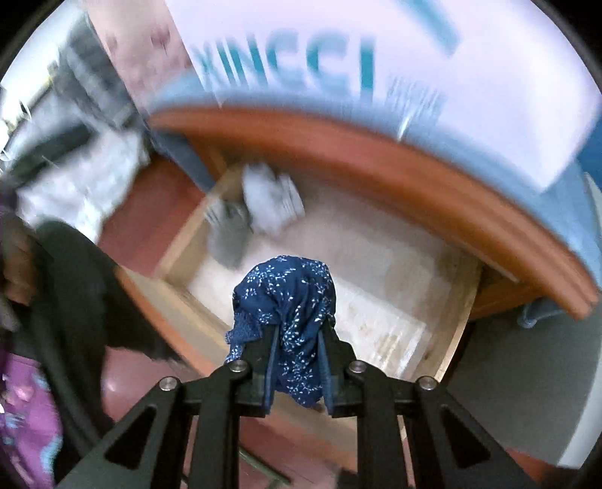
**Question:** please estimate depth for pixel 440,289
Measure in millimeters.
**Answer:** 285 mm

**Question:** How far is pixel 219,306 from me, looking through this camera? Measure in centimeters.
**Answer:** 32.7 cm

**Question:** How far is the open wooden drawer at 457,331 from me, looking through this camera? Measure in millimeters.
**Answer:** 203 mm

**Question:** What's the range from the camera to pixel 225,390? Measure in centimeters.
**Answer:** 6.1 cm

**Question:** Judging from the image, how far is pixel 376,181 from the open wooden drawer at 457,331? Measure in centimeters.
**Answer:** 19.7 cm

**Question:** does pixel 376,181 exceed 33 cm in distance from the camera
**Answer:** no

